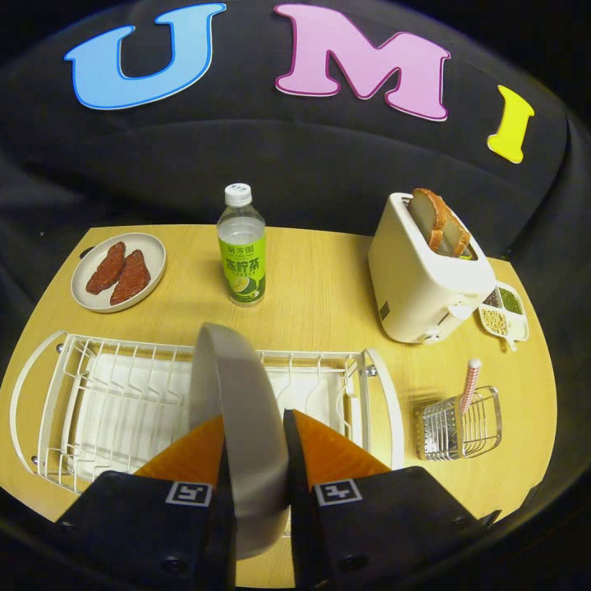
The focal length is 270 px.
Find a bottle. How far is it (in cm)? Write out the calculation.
Location: (241, 246)
Edges: (219, 243), (265, 243)
Apparent size = 265 - 219 = 46 px
Actual size ≈ 5.6 cm
Depth = focal length * actual size / apparent size = 270 * 5.6 / 46 = 32.9 cm
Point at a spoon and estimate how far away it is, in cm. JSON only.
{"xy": [469, 386], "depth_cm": 20.9}
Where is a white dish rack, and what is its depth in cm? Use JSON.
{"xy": [117, 402], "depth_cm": 31.7}
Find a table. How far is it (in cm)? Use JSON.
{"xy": [322, 304], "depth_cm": 43.0}
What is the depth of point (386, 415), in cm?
30.8
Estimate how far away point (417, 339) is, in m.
0.351
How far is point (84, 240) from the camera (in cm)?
55.4
